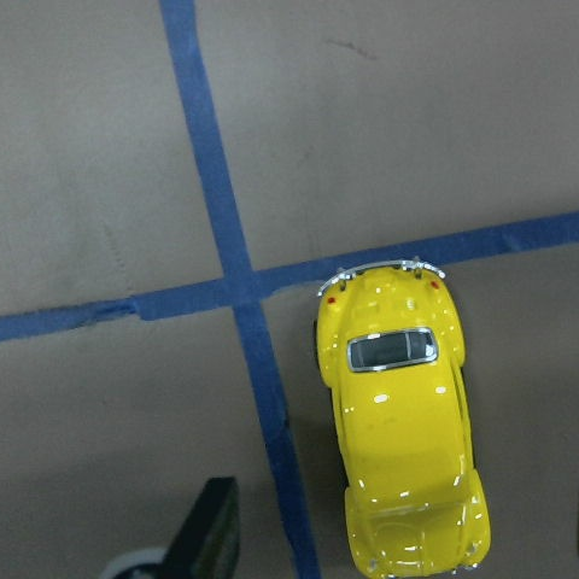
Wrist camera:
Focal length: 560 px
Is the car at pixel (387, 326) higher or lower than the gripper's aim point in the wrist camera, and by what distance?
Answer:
4.6 centimeters up.
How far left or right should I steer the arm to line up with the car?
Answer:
0.4 centimeters to the left.
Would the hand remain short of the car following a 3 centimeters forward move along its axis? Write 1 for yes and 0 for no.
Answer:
0
